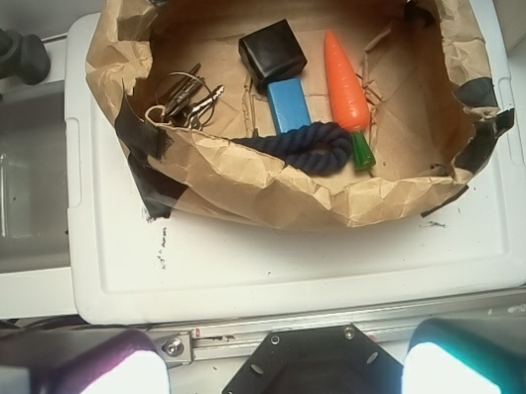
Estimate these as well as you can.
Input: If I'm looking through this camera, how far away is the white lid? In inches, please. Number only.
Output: 11.0
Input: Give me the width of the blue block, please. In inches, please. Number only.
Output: 1.2
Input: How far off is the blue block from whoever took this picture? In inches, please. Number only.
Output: 10.8
